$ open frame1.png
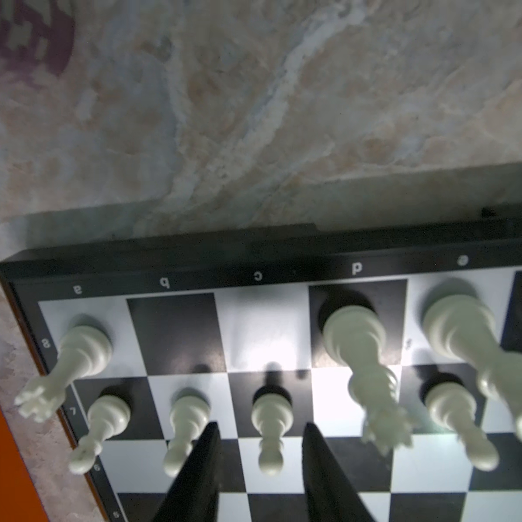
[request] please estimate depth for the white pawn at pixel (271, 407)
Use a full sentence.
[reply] From where the picture was taken, the white pawn at pixel (271, 407) is about 0.109 metres away.
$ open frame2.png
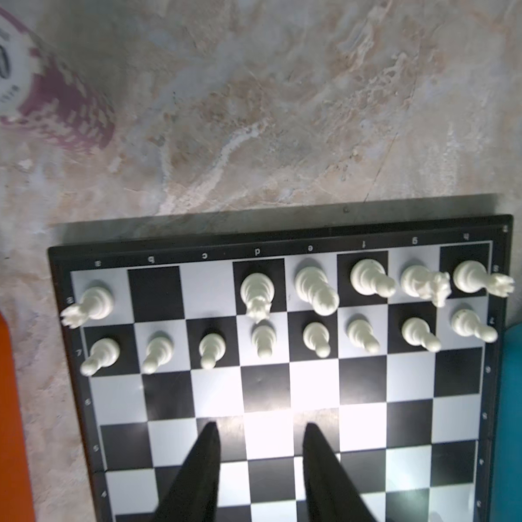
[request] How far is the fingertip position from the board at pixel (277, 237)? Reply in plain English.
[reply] Straight-line range from the fingertips to the board at pixel (277, 237): 0.106 metres.
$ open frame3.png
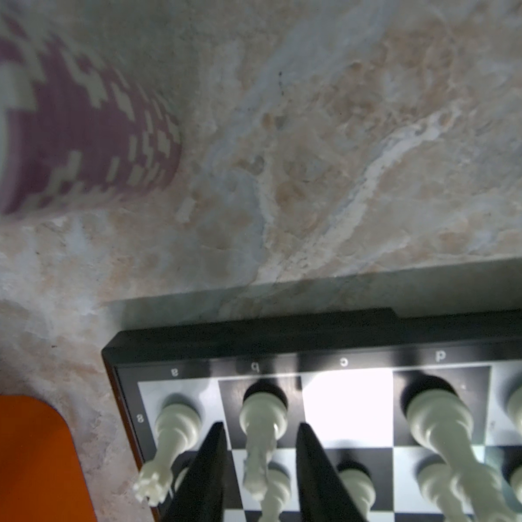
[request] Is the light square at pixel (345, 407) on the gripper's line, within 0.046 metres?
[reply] yes
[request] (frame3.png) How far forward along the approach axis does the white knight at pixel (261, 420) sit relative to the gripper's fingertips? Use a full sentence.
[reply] Looking down the gripper's axis, the fingertips are behind the white knight at pixel (261, 420) by 0.009 metres.
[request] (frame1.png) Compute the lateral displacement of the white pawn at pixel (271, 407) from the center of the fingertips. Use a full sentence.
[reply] Measured left/right from the fingertips, the white pawn at pixel (271, 407) sits 0.005 metres to the right.
